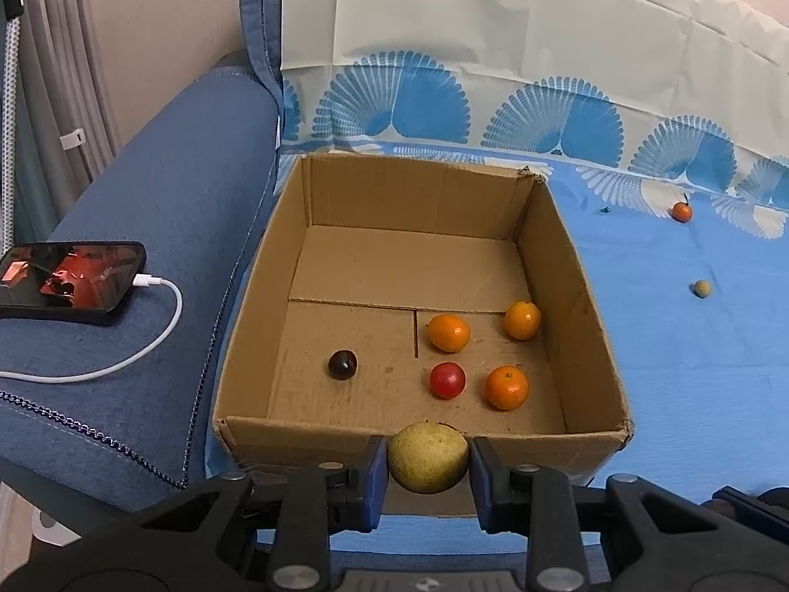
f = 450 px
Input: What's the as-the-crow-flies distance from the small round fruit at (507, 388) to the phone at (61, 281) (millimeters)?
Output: Somewhere around 378 mm.
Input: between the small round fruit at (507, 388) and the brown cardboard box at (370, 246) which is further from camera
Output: That would be the brown cardboard box.
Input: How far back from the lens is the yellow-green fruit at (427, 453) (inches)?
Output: Somewhere near 5 in.
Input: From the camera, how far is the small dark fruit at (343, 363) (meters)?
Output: Estimated at 0.39 m.
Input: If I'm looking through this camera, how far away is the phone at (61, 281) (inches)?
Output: It's roughly 10 in from the lens.
